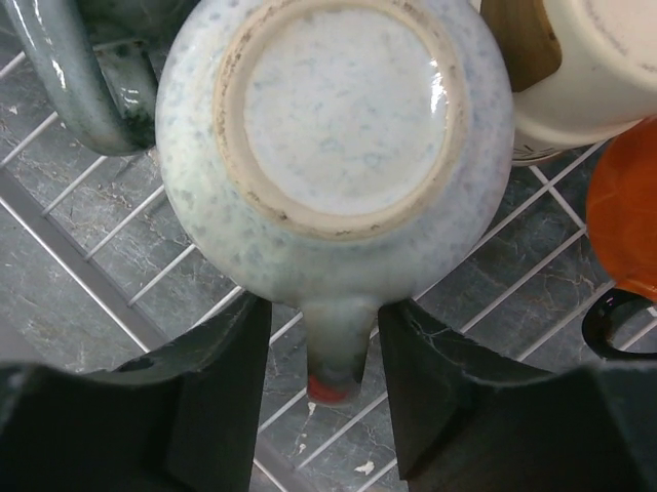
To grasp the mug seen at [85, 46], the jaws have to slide left.
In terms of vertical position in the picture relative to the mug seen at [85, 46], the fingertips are further down.
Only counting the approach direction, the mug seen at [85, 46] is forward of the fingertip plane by 0.023 meters.
